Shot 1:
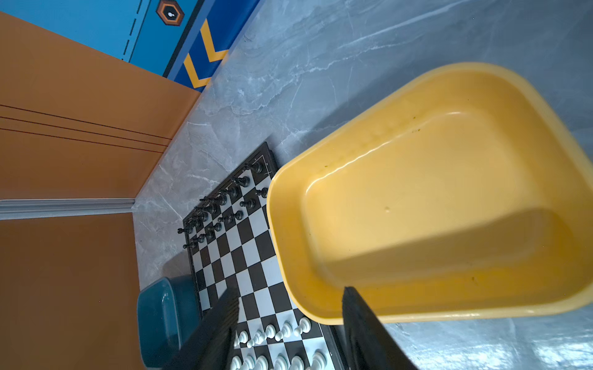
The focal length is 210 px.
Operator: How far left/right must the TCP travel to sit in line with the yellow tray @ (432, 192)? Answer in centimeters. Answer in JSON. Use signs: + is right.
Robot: {"right_cm": 14.5}
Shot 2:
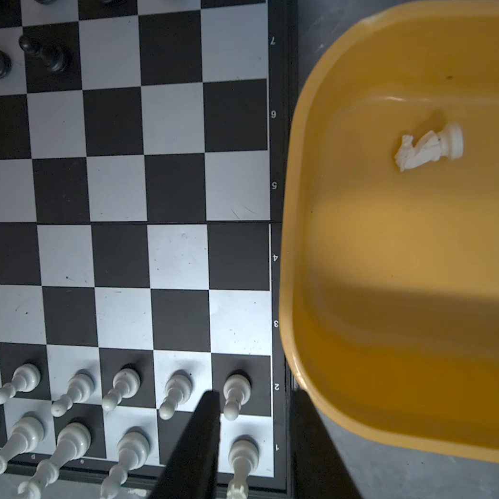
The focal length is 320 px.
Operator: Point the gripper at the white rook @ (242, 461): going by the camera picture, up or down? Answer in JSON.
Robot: {"estimate": "down"}
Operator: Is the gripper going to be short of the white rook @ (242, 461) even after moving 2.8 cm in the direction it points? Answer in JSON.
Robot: {"estimate": true}
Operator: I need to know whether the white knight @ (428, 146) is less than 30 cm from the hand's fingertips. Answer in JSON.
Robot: {"estimate": true}
